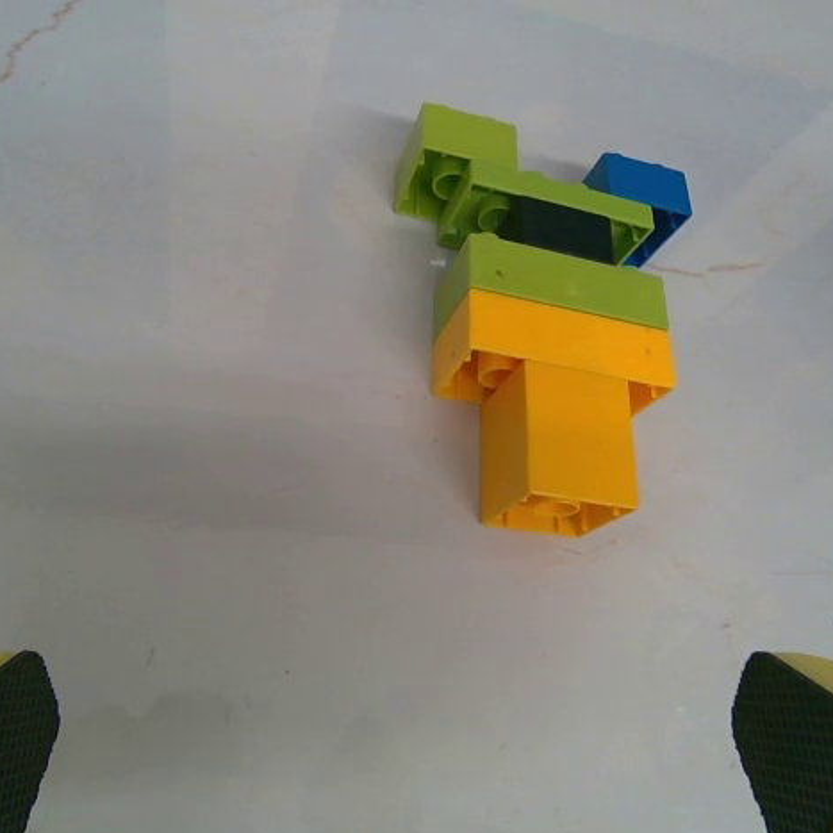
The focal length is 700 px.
1. How far ahead of the fingertips, along the gripper's axis, is the point near (552, 384)? Report lengths in m.
0.104
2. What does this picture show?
It shows an assembly of colourful toy building blocks lying on a pale surface, with gripper fingers at the lower corners.
3. What's the horizontal offset of the point near (552, 384) from the tool tip in this view? Report lengths in m. Count left as positive.
-0.043
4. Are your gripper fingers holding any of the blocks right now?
No, my fingers are apart and aren't holding any blocks.
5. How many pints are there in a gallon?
There are eight pints in a gallon.
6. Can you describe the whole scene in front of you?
I see a pale, slightly marked surface with a group of plastic building blocks joined together on it. The blocks are yellow-orange, green and blue, with the yellow-orange ones nearest to me. Two dark, textured gripper fingers show at the bottom corners of my view.
